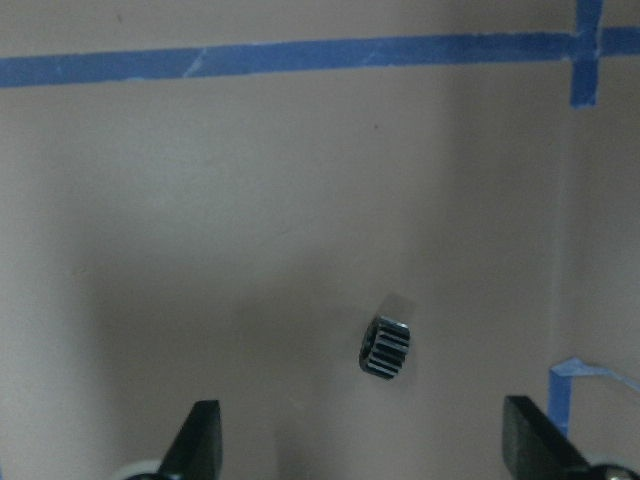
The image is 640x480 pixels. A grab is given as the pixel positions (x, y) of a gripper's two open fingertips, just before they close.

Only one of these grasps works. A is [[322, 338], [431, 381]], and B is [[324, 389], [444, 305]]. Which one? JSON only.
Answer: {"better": "A", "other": "slips"}

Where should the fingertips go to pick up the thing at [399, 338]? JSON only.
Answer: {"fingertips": [[340, 329], [426, 364]]}

